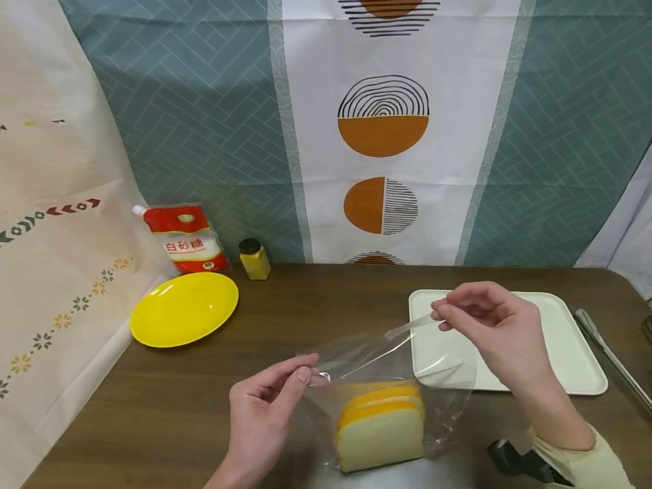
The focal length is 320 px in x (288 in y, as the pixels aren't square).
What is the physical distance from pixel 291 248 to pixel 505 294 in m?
0.516

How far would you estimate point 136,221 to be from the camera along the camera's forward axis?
68.4 cm

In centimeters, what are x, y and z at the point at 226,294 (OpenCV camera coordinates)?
(-19.8, 11.2, 67.7)

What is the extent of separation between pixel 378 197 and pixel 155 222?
443 mm

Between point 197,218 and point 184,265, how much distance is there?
14.2 centimetres

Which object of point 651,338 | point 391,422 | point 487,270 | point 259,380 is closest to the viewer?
point 259,380

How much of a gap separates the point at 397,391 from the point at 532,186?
1.579 ft

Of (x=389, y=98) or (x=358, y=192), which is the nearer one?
(x=389, y=98)

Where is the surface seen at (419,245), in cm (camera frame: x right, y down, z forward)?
(20.8, 0.3, 69.2)

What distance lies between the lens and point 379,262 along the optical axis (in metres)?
0.748

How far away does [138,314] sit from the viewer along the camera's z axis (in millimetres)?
662

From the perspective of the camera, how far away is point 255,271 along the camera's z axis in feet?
2.368

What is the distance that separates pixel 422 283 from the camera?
0.711m

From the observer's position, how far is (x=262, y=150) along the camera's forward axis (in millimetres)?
557

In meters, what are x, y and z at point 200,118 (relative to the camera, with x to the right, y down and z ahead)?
(-0.188, -0.212, 0.513)

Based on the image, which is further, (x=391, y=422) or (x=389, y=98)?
(x=389, y=98)

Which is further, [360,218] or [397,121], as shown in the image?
[360,218]

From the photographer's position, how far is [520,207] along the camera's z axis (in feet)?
1.956

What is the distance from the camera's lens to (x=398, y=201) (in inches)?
24.69

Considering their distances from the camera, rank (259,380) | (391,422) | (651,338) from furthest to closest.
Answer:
(651,338) > (391,422) > (259,380)

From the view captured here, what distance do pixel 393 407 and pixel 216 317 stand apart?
404mm

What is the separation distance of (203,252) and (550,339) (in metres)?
0.711

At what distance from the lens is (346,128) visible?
0.536m
